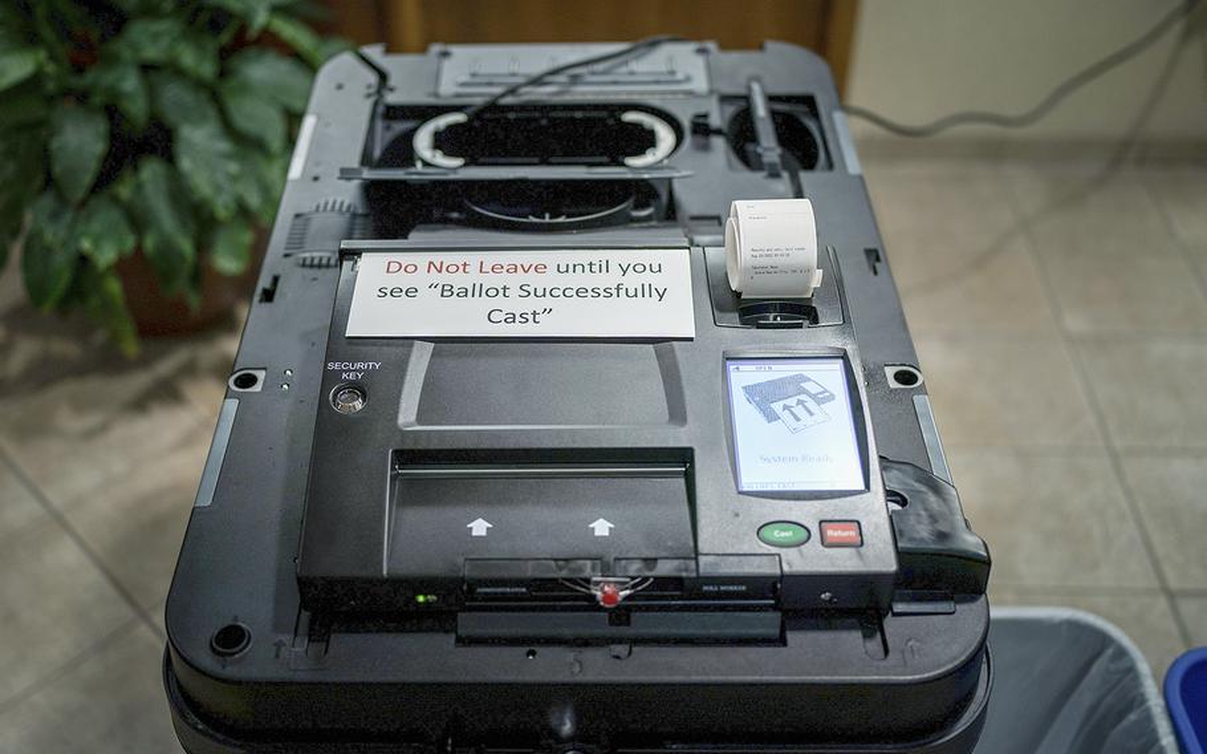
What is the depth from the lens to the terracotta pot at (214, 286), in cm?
189.7
